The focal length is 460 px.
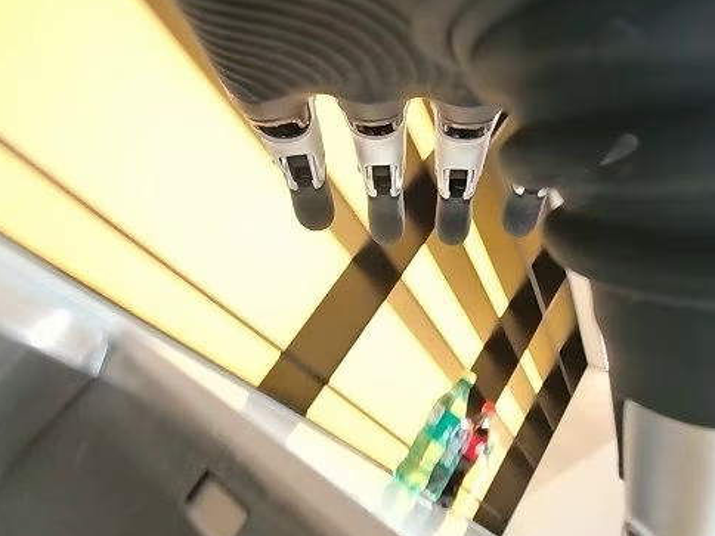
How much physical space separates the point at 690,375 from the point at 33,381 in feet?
1.637

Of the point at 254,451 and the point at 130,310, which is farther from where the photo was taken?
the point at 130,310

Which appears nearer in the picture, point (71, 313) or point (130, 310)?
point (71, 313)

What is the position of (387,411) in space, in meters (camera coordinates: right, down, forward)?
(0.070, 0.328, 1.027)

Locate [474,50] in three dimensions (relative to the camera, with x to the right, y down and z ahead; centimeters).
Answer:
(1.6, -2.9, 6.6)

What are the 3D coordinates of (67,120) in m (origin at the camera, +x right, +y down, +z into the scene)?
(-0.342, -0.172, 0.617)

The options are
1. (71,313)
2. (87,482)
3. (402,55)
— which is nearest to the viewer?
(402,55)

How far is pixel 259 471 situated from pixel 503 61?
28.3 centimetres

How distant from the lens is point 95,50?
24.46 inches

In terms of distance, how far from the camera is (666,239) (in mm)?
57

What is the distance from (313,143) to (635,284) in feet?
0.341

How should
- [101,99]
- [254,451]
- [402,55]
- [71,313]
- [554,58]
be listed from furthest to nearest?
[101,99], [71,313], [254,451], [402,55], [554,58]

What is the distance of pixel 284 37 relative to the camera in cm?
8.5

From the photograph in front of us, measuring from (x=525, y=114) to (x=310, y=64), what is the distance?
4.3 centimetres

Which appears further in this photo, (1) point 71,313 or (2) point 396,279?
(2) point 396,279

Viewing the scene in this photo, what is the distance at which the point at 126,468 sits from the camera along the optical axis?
354 millimetres

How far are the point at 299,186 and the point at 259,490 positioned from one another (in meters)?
0.203

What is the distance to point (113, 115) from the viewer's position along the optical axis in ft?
2.128

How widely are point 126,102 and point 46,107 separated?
87mm

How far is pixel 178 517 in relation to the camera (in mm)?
299

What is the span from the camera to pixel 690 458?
6.8 cm

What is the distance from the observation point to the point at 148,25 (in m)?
0.648

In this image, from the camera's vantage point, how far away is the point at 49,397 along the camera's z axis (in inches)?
17.07
